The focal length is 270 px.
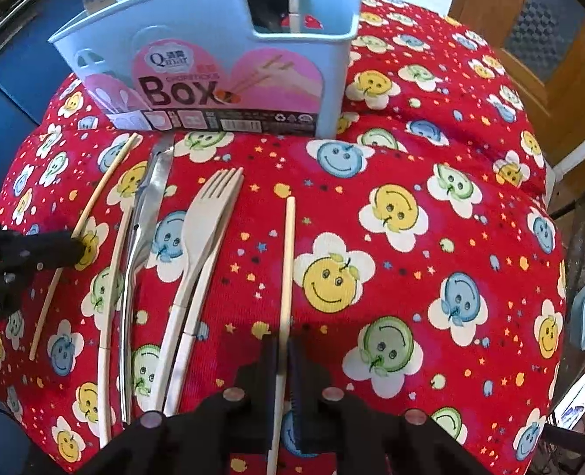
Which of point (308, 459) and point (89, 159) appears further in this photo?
point (89, 159)

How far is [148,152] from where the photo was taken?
0.163 metres

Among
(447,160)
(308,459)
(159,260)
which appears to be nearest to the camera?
(308,459)

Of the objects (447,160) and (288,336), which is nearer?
(288,336)

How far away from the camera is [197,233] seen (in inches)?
5.16

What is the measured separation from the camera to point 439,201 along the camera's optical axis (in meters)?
0.141

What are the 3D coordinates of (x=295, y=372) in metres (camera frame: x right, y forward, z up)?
(0.001, 0.086, -0.048)

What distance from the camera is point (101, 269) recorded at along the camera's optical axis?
137mm

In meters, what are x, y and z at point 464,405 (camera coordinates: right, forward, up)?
(0.095, 0.102, -0.086)

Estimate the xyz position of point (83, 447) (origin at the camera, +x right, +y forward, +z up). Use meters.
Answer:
(-0.140, 0.094, -0.133)

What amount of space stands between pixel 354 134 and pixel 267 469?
217mm

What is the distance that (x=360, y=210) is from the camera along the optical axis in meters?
0.140

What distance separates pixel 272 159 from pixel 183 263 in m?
0.077

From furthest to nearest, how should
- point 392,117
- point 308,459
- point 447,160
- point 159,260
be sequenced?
point 392,117, point 447,160, point 159,260, point 308,459

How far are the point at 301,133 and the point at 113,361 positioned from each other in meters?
0.179

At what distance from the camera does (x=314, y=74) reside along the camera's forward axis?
0.120 m

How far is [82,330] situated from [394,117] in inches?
10.40

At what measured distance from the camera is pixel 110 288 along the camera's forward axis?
127 millimetres

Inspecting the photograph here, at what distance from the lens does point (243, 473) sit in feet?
0.311

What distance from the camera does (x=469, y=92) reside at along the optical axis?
0.179 m

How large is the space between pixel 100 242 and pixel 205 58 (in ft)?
0.420

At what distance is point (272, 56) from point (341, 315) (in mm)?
131
